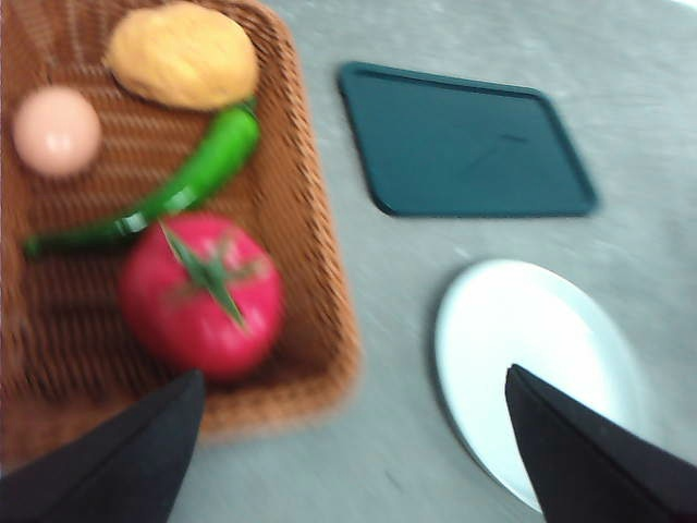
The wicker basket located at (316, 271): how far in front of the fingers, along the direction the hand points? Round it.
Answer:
Approx. 7 inches
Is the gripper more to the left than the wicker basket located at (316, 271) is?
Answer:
No
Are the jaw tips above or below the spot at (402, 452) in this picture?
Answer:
Above
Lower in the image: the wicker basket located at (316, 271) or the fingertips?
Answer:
The fingertips
